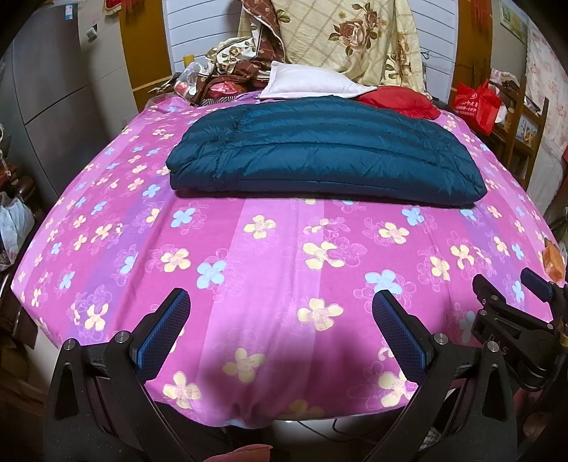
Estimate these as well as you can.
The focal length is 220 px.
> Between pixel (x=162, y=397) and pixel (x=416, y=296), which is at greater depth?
pixel (x=416, y=296)
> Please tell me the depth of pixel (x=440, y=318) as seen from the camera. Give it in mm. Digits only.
184
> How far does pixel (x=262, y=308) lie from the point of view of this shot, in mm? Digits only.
211
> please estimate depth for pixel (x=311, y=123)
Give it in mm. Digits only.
310
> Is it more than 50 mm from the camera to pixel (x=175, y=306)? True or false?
true
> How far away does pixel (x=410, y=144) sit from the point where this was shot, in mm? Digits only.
287
